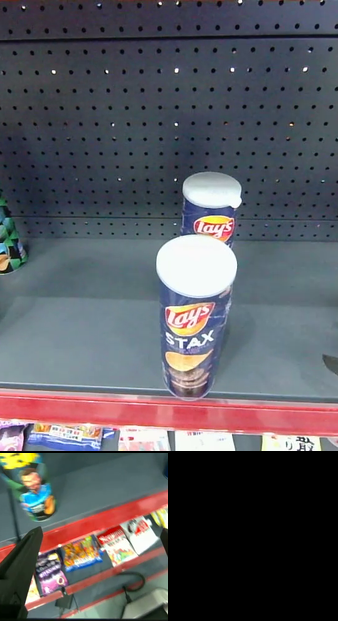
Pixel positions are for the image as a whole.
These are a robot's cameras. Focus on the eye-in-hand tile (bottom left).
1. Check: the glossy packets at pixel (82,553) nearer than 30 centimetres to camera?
no
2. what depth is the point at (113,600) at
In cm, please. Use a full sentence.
The point at (113,600) has a depth from the camera of 104.1 centimetres.
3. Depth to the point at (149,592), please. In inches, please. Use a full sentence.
Along the camera's viewing axis, the point at (149,592) is 36.4 inches out.
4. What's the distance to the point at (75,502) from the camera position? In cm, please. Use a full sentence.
From the viewpoint of this photo, the point at (75,502) is 31.8 centimetres away.
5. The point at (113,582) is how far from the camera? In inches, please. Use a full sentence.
The range from the camera to the point at (113,582) is 39.9 inches.
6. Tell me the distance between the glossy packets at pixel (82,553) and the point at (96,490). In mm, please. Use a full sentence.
distance from the glossy packets at pixel (82,553) to the point at (96,490) is roughly 374 millimetres
